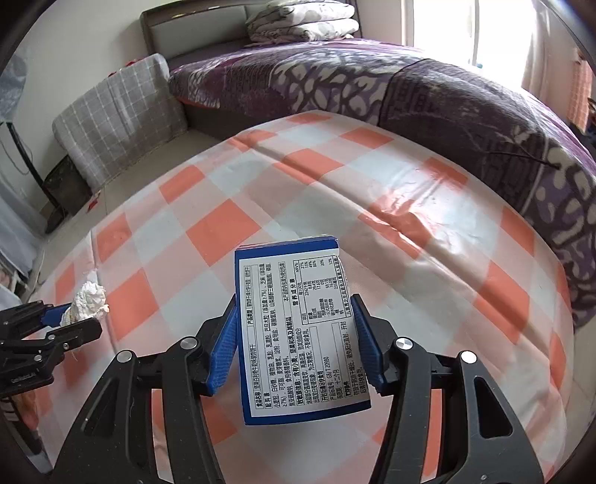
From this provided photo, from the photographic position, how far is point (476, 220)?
175 mm

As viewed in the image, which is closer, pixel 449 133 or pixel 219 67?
pixel 449 133

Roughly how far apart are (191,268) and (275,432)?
144 millimetres

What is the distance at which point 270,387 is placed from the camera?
0.084 meters

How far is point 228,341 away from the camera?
8.8cm

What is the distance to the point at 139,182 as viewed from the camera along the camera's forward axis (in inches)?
32.41

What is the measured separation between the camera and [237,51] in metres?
1.059

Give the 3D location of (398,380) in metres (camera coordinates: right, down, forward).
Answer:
(0.033, 0.045, 0.061)

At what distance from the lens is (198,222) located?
0.211 meters

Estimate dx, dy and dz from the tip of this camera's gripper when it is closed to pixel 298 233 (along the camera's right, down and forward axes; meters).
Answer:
(-0.001, -0.044, 0.059)

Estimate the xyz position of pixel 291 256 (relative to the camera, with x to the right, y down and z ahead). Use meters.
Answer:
(-0.003, 0.007, 0.118)

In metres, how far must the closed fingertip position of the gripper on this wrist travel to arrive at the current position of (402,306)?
0.072

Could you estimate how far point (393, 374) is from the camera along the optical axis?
64 mm

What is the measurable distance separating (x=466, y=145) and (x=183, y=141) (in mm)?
1190

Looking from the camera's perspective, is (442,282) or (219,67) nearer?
(442,282)

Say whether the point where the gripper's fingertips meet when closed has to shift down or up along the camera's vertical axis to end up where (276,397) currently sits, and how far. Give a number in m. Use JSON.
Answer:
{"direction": "down", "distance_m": 0.028}

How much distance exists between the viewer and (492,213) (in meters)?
0.181

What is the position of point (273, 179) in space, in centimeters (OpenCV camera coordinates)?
(-2.5, -6.5, 22.8)

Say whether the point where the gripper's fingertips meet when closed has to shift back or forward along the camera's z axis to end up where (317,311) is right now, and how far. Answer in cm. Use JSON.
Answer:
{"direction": "back", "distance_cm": 2.8}

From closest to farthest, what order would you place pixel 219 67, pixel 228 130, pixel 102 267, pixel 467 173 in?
pixel 102 267, pixel 467 173, pixel 219 67, pixel 228 130

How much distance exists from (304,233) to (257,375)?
0.122 meters

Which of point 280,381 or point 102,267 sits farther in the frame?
point 102,267

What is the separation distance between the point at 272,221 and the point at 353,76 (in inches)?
12.50

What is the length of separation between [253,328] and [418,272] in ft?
0.395

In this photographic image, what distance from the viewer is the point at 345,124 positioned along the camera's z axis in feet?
1.025

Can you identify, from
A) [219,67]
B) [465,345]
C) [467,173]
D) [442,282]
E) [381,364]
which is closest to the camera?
[381,364]

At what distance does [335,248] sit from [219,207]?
14.6 centimetres
